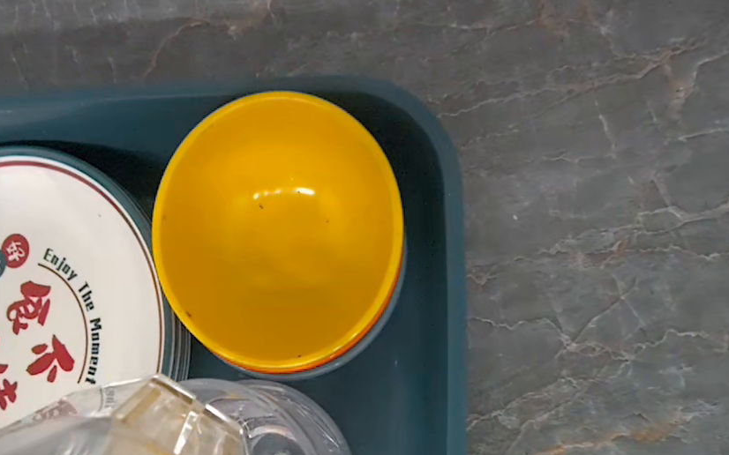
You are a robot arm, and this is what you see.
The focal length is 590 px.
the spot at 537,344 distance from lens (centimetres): 32
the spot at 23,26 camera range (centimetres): 38
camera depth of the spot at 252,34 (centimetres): 37
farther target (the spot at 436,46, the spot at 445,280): spot at 436,46
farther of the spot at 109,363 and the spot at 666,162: spot at 666,162
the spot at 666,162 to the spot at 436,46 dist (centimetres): 13
